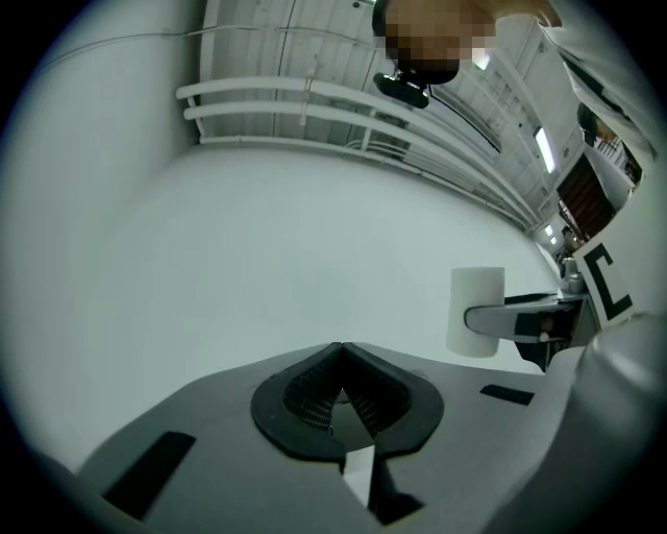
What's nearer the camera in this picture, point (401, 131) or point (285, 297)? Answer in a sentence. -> That would be point (285, 297).
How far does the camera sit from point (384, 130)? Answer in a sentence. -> It's roughly 969 mm from the lens.
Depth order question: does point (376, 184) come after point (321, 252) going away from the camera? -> yes
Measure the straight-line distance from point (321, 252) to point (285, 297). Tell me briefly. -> 314 mm or so.
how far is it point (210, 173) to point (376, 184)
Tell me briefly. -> Somewhere around 1260 mm.
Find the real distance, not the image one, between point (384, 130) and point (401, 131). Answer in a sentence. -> The distance is about 156 mm.
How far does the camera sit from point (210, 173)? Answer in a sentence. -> It's roughly 848 mm from the lens.
